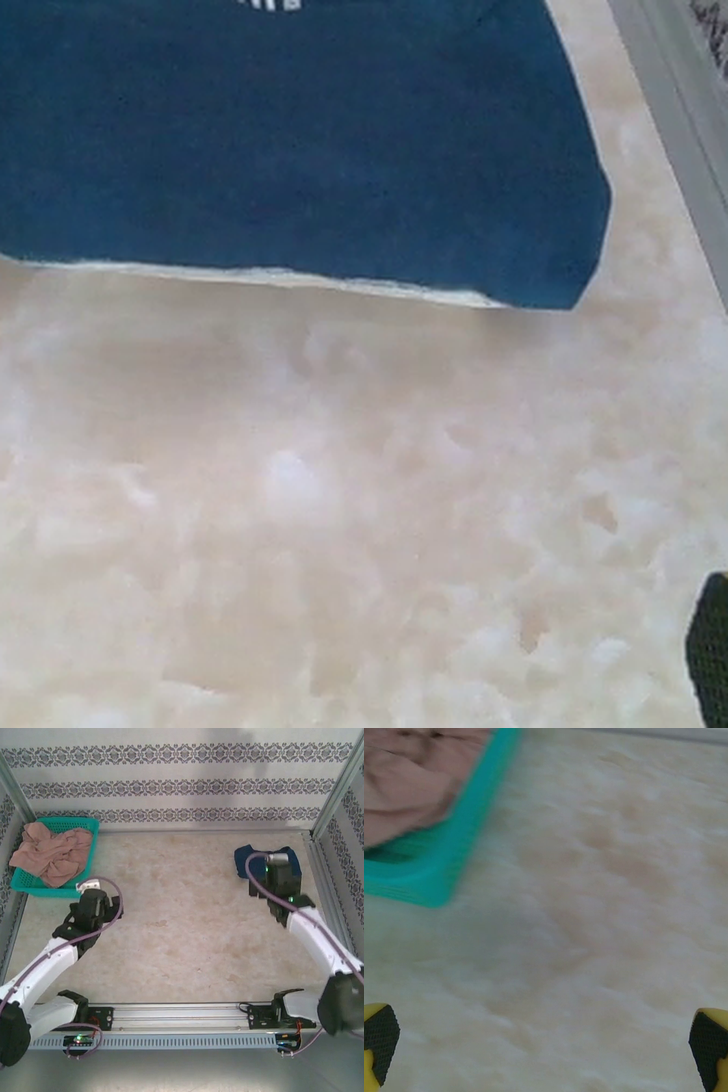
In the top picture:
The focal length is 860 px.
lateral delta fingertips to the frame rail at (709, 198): right 19.3 centimeters
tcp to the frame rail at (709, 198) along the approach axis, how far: roughly 28.8 centimeters
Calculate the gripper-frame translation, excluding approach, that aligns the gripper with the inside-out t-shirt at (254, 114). left 0.7 centimeters / up 0.5 centimeters
